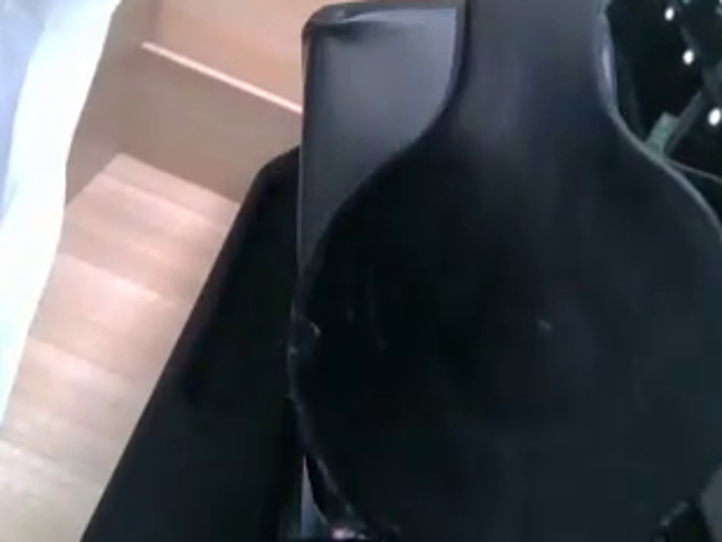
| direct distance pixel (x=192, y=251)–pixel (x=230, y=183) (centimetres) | 9.4 |
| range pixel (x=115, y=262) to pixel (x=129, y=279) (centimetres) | 2.6 |
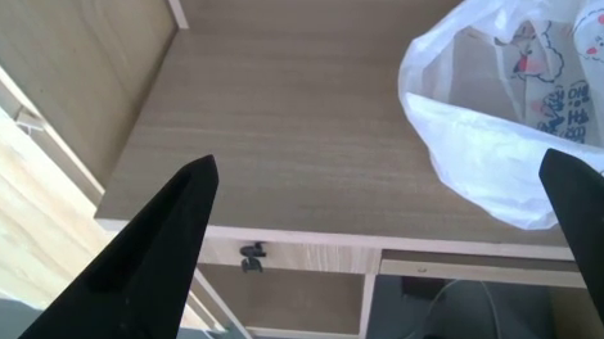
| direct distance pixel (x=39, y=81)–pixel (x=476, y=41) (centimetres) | 51.8 |
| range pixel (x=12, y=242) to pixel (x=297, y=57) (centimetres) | 53.6 |
